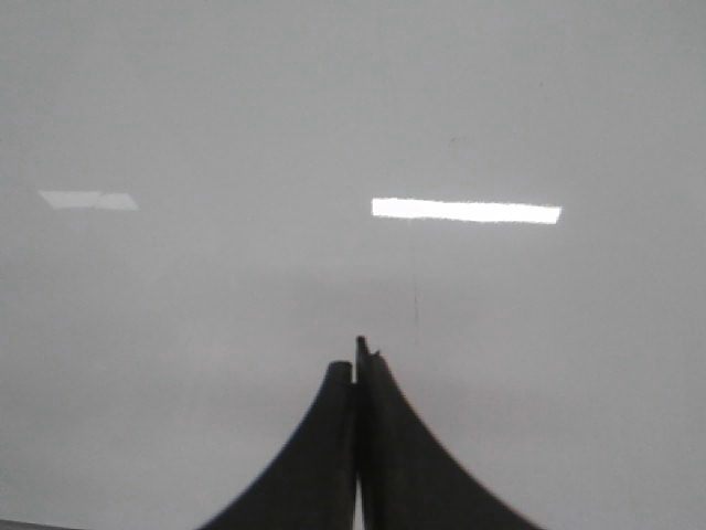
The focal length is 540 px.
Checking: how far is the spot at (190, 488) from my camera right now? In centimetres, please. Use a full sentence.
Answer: Along the camera's viewing axis, the spot at (190, 488) is 33.2 cm out.
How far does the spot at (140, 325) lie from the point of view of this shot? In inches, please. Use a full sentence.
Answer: In camera coordinates, the spot at (140, 325) has a depth of 13.2 in.
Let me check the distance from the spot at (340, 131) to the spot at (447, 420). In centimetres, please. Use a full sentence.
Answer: The real-world distance between the spot at (340, 131) and the spot at (447, 420) is approximately 17.7 cm.
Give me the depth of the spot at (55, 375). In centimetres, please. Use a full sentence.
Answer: The camera is separated from the spot at (55, 375) by 34.2 cm.
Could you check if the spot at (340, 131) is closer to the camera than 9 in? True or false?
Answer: false
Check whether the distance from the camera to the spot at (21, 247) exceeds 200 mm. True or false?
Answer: true
